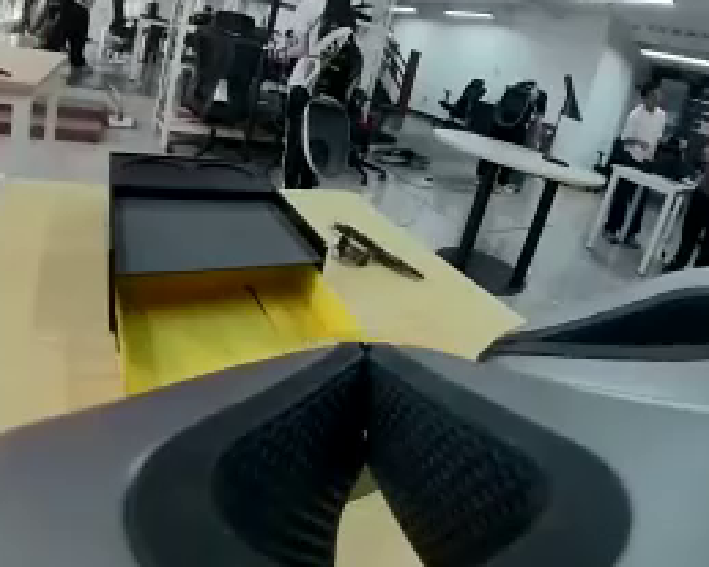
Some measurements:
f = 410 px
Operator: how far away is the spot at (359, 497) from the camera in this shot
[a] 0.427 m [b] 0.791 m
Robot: [b] 0.791 m
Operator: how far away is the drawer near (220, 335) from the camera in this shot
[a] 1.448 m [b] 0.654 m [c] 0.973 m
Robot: [c] 0.973 m
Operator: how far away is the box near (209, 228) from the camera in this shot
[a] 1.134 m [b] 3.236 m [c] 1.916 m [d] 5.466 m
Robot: [a] 1.134 m
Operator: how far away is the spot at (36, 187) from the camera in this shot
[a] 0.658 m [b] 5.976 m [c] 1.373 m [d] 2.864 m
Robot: [c] 1.373 m
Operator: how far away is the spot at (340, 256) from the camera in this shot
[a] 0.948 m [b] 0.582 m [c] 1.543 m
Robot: [c] 1.543 m
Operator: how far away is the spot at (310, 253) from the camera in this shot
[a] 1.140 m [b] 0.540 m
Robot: [a] 1.140 m
